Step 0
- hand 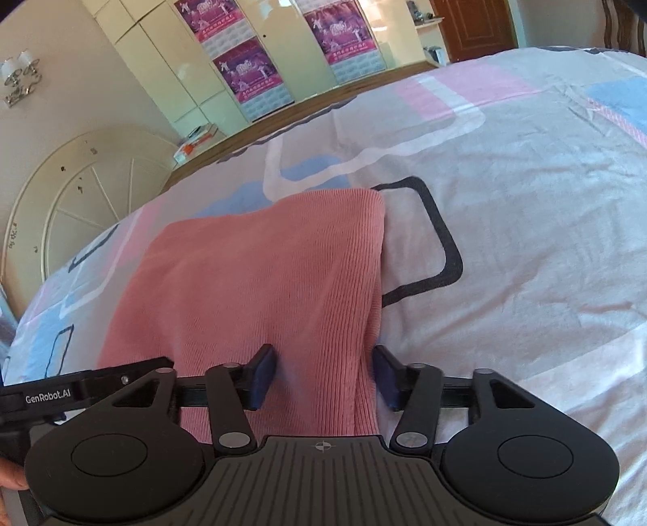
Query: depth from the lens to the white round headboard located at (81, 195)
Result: approx. 1207 millimetres
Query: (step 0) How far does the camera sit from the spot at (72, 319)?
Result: approx. 425 millimetres
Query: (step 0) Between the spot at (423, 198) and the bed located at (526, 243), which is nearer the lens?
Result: the bed located at (526, 243)
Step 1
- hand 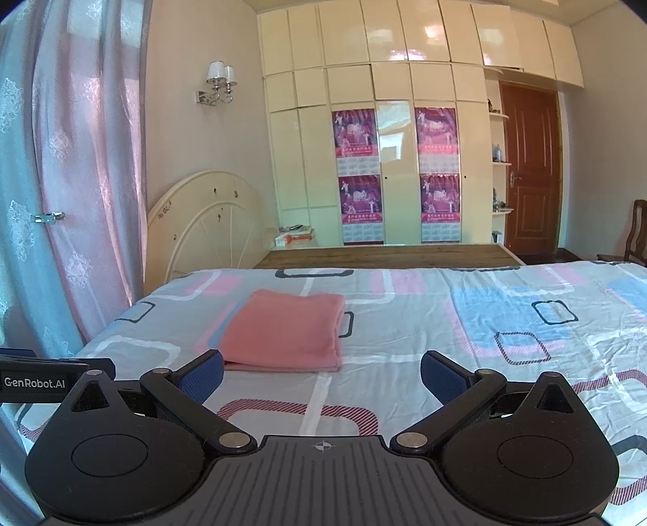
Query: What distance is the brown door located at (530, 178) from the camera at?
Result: approx. 2882 millimetres
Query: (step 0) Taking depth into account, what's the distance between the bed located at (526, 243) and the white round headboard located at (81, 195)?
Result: approx. 1845 millimetres
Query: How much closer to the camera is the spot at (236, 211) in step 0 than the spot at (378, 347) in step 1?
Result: 260 millimetres
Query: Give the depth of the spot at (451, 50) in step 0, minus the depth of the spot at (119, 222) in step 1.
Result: 1268 millimetres
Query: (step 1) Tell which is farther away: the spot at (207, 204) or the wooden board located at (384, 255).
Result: the wooden board located at (384, 255)
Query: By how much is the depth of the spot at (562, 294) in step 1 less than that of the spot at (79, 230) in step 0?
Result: 523 millimetres
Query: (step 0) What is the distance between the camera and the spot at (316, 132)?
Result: approx. 361 millimetres
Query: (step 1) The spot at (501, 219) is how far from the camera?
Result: approx. 2985 millimetres
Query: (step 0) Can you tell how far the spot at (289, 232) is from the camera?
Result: approx. 191 millimetres
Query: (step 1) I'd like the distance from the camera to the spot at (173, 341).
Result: approx. 644 millimetres
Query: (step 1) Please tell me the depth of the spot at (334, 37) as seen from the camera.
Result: approx. 2224 millimetres
